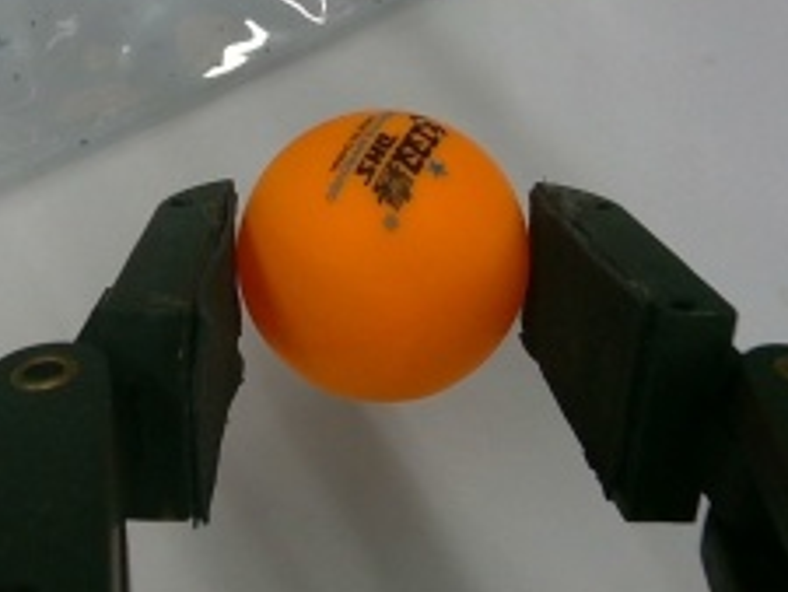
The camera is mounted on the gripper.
For my lab report, what is the width of the orange ball seen at (x=379, y=253) in mm? About 34 millimeters
Need depth of the orange ball seen at (x=379, y=253) from the camera. (in mm) About 77 millimeters
